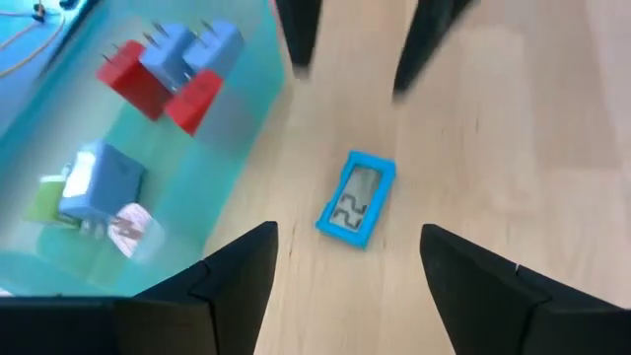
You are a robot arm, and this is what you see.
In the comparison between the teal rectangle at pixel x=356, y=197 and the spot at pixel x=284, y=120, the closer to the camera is the teal rectangle at pixel x=356, y=197.
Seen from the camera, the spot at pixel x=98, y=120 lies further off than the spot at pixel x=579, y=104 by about 0.095 metres.
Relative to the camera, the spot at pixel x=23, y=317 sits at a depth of 0.036 metres.
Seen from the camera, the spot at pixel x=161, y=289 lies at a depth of 0.061 metres.
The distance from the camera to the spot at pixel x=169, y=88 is 0.291 metres.
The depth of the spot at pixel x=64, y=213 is 0.237 metres.
